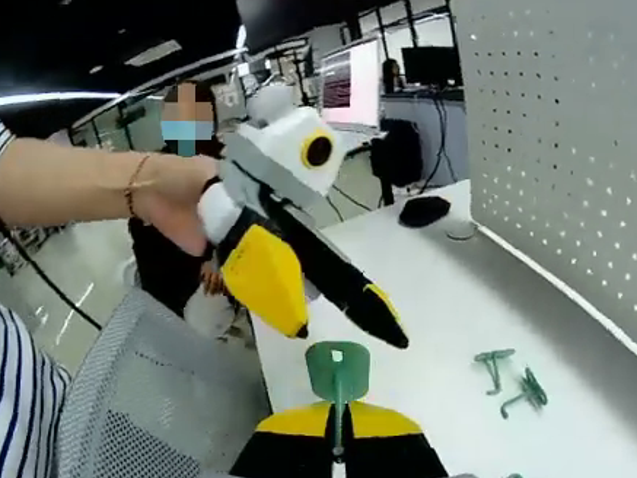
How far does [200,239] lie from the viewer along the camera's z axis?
23.3cm

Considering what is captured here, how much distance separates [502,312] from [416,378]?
5.32 inches

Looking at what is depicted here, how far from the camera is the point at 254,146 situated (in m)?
0.189

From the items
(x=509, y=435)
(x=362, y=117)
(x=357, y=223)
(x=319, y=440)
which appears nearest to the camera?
(x=319, y=440)

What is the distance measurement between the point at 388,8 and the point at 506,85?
5577mm

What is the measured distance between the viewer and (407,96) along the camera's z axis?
7.957 ft

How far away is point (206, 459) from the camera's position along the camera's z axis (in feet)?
0.699

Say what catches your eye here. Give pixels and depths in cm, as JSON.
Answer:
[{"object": "chair", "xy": [140, 424], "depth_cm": 18.8}, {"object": "little green hooks", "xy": [535, 389], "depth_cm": 20.3}, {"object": "green plastic hook", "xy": [337, 375], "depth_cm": 11.7}]

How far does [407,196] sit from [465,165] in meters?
0.522

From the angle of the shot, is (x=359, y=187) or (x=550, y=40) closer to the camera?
(x=550, y=40)

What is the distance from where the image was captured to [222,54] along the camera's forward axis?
4793 mm

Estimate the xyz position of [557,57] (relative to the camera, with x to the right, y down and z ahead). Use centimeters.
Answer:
(23.7, -19.2, 20.0)

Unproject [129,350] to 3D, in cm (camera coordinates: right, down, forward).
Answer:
(-16.8, 9.4, 22.0)

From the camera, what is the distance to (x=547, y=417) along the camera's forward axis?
7.27 inches

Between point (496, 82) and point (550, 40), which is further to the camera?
point (496, 82)

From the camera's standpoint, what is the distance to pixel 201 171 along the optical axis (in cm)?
20.8

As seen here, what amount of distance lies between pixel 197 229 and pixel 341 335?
0.696 ft

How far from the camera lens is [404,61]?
235.2 cm
